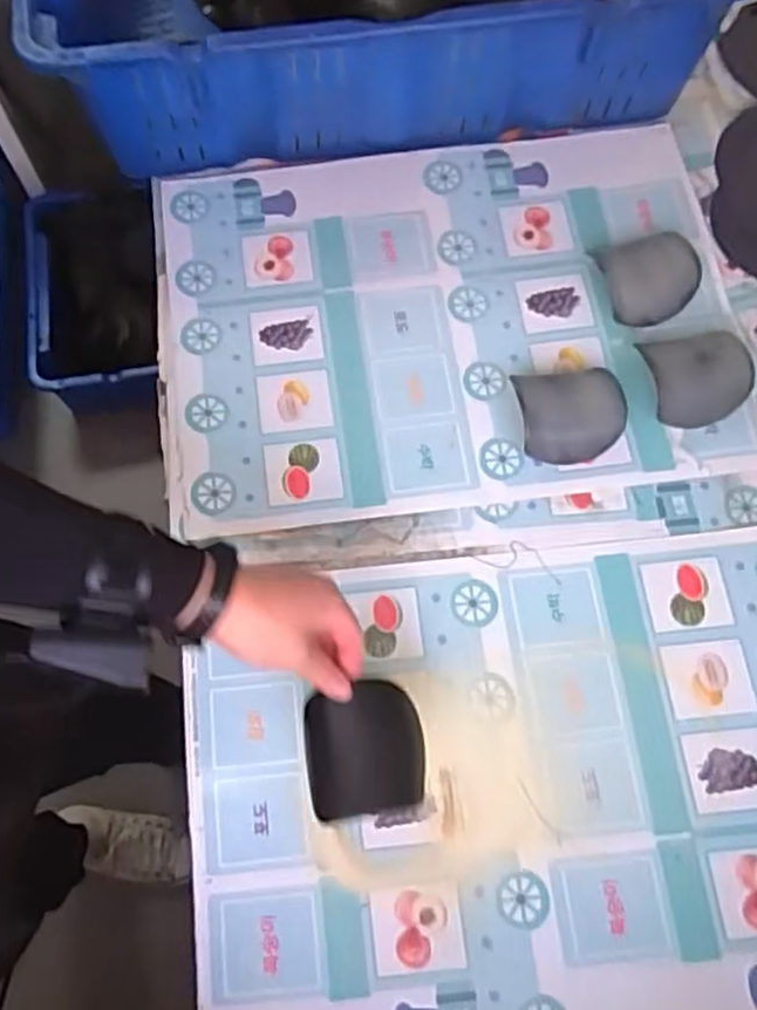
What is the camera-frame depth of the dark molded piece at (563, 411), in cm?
70.0
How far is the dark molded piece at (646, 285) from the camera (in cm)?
74.2
